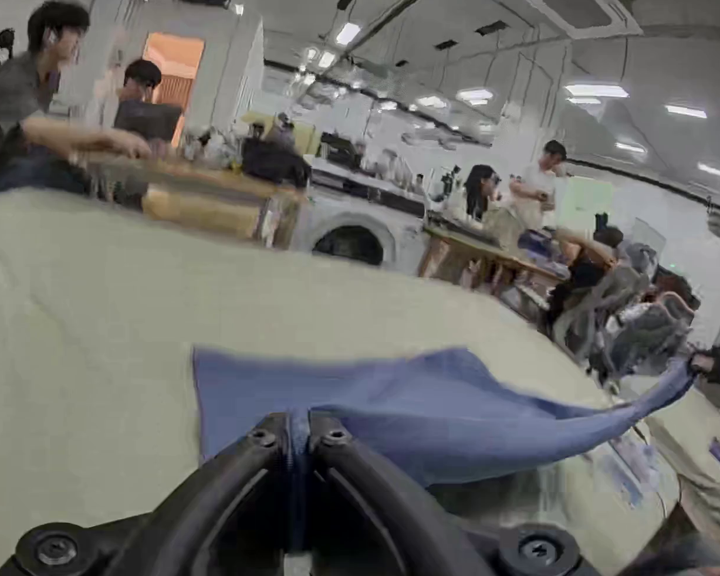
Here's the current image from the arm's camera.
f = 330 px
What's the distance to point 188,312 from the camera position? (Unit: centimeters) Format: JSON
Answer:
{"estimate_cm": 54.7}
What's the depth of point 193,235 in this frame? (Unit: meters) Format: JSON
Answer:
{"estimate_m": 0.915}
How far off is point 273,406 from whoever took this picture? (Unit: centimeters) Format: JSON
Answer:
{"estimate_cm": 42.4}
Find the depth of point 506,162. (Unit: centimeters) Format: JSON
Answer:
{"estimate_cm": 629.7}
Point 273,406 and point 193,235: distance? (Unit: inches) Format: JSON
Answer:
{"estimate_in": 27.7}
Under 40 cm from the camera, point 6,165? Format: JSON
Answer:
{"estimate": false}
